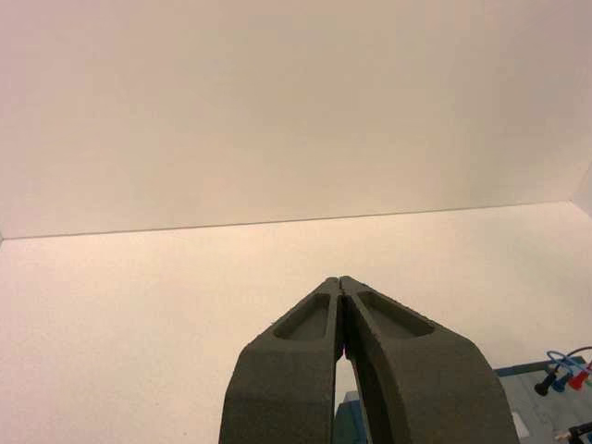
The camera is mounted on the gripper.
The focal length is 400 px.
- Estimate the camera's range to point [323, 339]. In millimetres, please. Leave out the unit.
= 89
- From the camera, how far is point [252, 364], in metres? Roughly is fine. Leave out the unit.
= 0.08
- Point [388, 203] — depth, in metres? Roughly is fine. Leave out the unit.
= 0.78
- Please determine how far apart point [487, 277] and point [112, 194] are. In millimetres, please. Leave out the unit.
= 640
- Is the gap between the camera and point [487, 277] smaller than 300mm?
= No
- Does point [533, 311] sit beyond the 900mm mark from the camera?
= No
